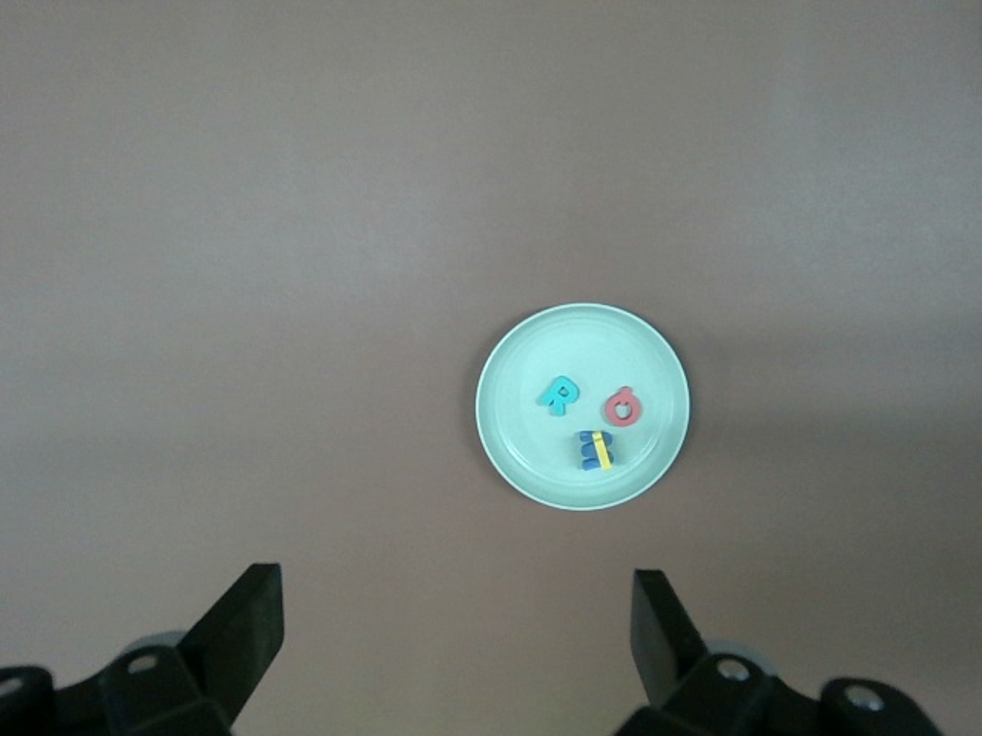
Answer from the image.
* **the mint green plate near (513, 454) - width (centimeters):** 19.9
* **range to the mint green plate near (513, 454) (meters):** 0.587
